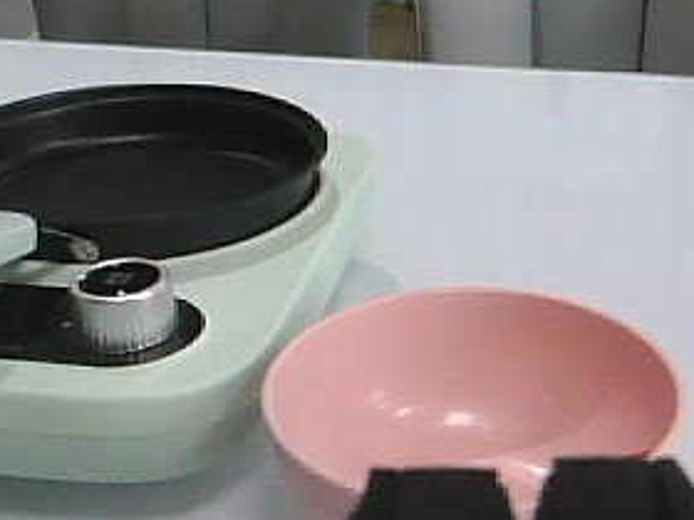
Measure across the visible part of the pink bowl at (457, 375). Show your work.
Real size ≈ 12.8 cm
Opposite edges: (269, 421), (680, 400)
Size in the image = √((680 − 269)² + (421 − 400)²) = 412 px
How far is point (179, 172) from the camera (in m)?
0.551
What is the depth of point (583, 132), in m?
0.784
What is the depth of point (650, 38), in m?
1.357
